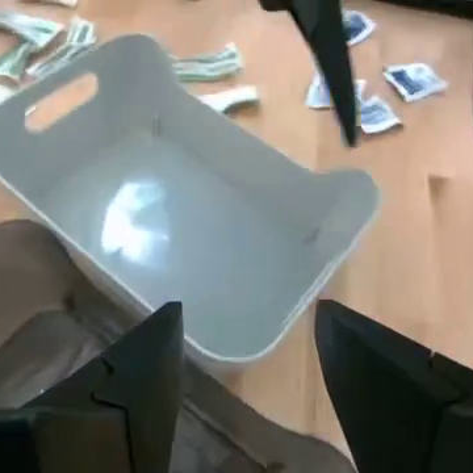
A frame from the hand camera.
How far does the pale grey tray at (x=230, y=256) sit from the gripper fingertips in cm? 17.8 centimetres.
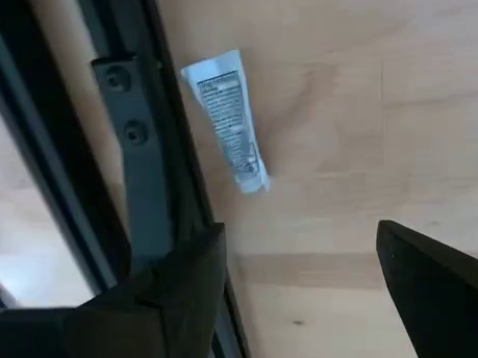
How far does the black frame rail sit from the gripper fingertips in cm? 6.7 centimetres.
